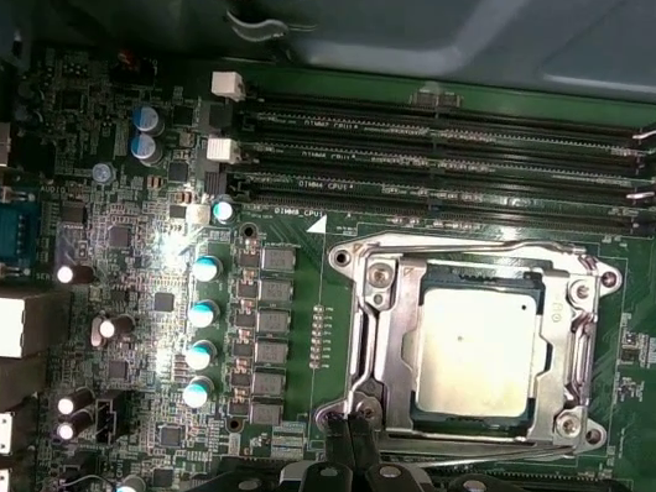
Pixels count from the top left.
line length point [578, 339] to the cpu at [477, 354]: 3.7 centimeters
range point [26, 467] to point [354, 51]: 17.8 centimeters
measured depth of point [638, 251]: 17.6 centimeters
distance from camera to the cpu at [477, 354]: 16.4 centimeters
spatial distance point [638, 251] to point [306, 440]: 13.6 centimeters
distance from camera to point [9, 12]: 12.1 centimeters
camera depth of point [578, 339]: 16.8 centimeters
